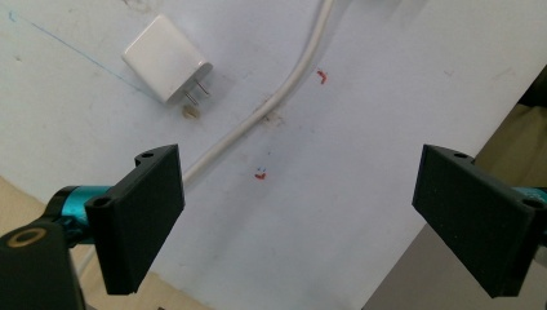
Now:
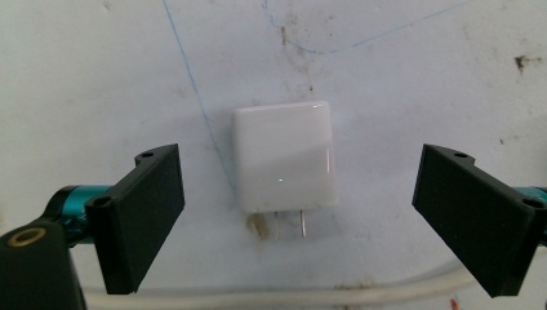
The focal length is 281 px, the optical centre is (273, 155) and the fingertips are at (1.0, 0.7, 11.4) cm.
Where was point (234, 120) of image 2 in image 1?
[126, 61]
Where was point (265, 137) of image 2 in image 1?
[146, 57]
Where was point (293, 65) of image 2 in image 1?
[140, 11]
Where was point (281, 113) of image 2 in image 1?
[145, 38]
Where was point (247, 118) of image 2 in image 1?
[131, 54]
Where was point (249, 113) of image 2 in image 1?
[129, 51]
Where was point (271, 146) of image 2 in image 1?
[153, 59]
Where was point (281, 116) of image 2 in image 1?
[146, 40]
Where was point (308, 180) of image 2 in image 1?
[182, 60]
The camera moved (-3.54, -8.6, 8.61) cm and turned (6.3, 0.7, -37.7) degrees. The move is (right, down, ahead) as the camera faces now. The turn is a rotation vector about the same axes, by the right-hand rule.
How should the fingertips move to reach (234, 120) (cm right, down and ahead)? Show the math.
Match in image 1: (126, 61)
Lens distortion: small
Corrected for the turn = (126, 61) rotated by (-6.3, -0.7, 37.7) degrees = (204, 24)
Shift in y = 24 − 120 = -96 px
Pixels from centre = 24 − 155 = -131 px
Depth = (focal length × move down − pixels from centre × move ahead) / shift = (281 × (-8.6) − (-131) × 8.61) / (-96) = (-2416.6 − (-1127.91)) / (-96) = -1288.69 / (-96) = 13.4 cm
Right of the camera = (x − centre x) × depth / focal length = (234 − 273) × 13.4 / 281 = -1.9 cm
Down from the camera = (y − centre y) × depth / focal length = (120 − 155) × 13.4 / 281 = -1.7 cm
Offset = (right, down, depth) − fingertips = (-1.9, -1.7, 13.4) − (1.0, 0.7, 11.4) = (-2.9, -2.4, 2.0) cm
If I closed now, would that point be between the fingertips? no
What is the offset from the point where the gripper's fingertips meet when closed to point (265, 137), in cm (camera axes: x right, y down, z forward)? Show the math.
Match in image 1: (146, 57)
Lens distortion: small
Corrected for the turn = (146, 57) rotated by (-6.3, -0.7, 37.7) degrees = (221, 33)
Shift in y = 33 − 137 = -104 px
Pixels from centre = 33 − 155 = -122 px
Depth = (focal length × move down − pixels from centre × move ahead) / shift = (281 × (-8.6) − (-122) × 8.61) / (-104) = (-2416.6 − (-1050.42)) / (-104) = -1366.18 / (-104) = 13.1 cm
Right of the camera = (x − centre x) × depth / focal length = (265 − 273) × 13.1 / 281 = -0.4 cm
Down from the camera = (y − centre y) × depth / focal length = (137 − 155) × 13.1 / 281 = -0.8 cm
Offset = (right, down, depth) − fingertips = (-0.4, -0.8, 13.1) − (1.0, 0.7, 11.4) = (-1.4, -1.5, 1.7) cm
If I closed now, would that point be between the fingertips? no
